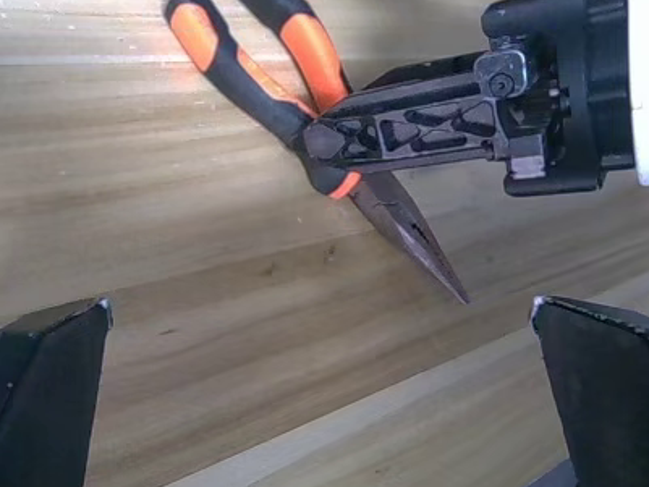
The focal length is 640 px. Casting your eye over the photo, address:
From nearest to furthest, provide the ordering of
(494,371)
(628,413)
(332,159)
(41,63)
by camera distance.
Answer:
(628,413) < (41,63) < (332,159) < (494,371)

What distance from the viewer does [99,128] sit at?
20.3 centimetres

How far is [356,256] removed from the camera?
24.3 centimetres

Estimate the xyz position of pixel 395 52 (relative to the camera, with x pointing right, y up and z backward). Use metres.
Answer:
(0.033, 0.091, -0.310)

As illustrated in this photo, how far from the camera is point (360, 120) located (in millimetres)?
213

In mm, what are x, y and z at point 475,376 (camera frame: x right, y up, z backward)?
(58, -52, -253)

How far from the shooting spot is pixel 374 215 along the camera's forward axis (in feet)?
0.811

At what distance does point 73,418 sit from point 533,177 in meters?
0.148

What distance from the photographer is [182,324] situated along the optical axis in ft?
0.633

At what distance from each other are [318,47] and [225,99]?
0.152 feet

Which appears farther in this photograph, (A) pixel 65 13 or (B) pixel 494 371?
(B) pixel 494 371

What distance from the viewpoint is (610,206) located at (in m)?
0.358

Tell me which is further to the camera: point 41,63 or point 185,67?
point 185,67

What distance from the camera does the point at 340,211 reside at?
247mm

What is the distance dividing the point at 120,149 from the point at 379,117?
8.4 centimetres

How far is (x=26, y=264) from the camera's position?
0.569 feet

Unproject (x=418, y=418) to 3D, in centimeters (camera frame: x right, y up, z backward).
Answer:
(3.3, -6.3, -23.0)

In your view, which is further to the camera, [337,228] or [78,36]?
[337,228]

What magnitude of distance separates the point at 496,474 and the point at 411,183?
0.395ft

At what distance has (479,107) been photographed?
0.184m

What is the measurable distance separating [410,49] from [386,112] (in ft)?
0.417

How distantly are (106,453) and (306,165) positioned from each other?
12.6 cm

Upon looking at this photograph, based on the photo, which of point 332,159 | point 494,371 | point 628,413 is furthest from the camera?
point 494,371
